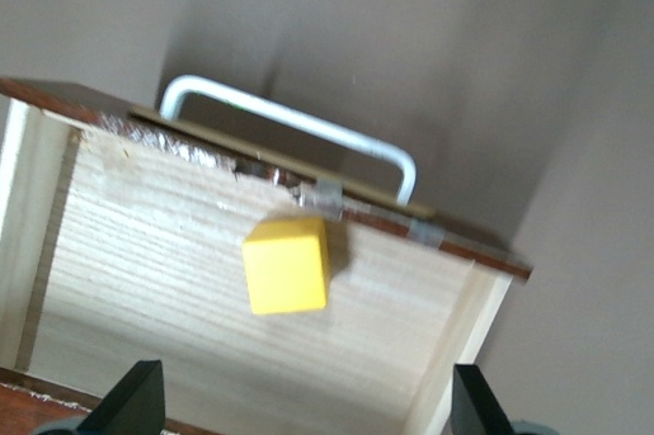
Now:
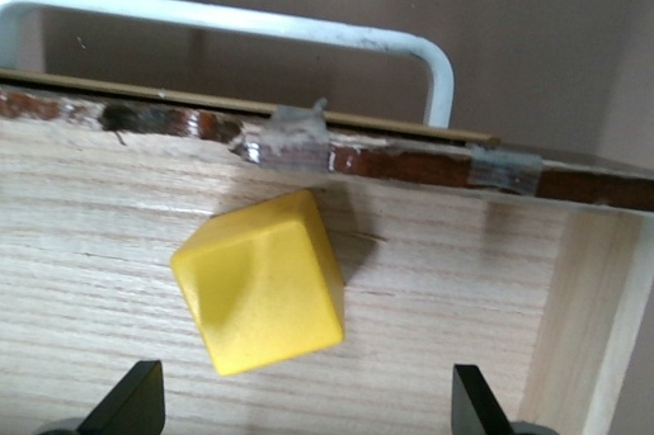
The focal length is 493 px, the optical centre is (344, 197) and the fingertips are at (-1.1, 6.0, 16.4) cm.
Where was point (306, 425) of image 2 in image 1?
[288, 361]
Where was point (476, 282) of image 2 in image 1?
[410, 293]
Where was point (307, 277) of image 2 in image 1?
[314, 269]
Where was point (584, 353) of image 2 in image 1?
[459, 344]
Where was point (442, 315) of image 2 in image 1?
[385, 309]
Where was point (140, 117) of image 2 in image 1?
[248, 169]
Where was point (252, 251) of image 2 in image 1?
[286, 249]
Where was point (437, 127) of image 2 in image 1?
[400, 203]
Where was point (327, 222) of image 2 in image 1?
[329, 240]
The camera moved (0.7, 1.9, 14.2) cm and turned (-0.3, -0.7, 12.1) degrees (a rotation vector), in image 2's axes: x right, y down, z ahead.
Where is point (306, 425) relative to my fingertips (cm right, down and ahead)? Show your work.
In image 1: (288, 361)
Lens distortion: small
Without the rotation = (288, 361) rotated by (0.3, 0.7, -12.1) degrees = (329, 365)
Shift in y = 365 - 425 = -60 px
Pixels from centre = 365 - 197 = 168 px
Depth = (focal length * move down - pixels from centre * move ahead) / shift = (493 * 1.9 - 168 * 14.2) / (-60) = (936.7 - 2385.6) / (-60) = -1448.9 / (-60) = 24.1 cm
Right of the camera = (x - centre x) * depth / focal length = (306 - 344) * 24.1 / 493 = -1.9 cm
Down from the camera = (y - centre y) * depth / focal length = (425 - 197) * 24.1 / 493 = 11.1 cm
From the fingertips = (right, down, depth) - fingertips = (-1.9, 11.1, 24.1) - (-1.1, 6.0, 16.4) = (-0.8, 5.1, 7.7) cm
Is that point where the fingertips would close? no
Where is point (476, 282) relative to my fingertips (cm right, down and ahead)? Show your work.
In image 1: (410, 293)
Lens distortion: small
Without the rotation = (410, 293) rotated by (0.3, 0.7, -12.1) degrees = (434, 274)
Shift in x = 434 - 476 = -42 px
Pixels from centre = 434 - 344 = 90 px
Depth = (focal length * move right - pixels from centre * move ahead) / shift = (493 * 0.7 - 90 * 14.2) / (-42) = (345.1 - 1278) / (-42) = -932.9 / (-42) = 22.2 cm
Right of the camera = (x - centre x) * depth / focal length = (476 - 344) * 22.2 / 493 = 5.9 cm
Down from the camera = (y - centre y) * depth / focal length = (282 - 197) * 22.2 / 493 = 3.8 cm
From the fingertips = (right, down, depth) - fingertips = (5.9, 3.8, 22.2) - (-1.1, 6.0, 16.4) = (7.0, -2.2, 5.8) cm
Is that point where the fingertips would close? no
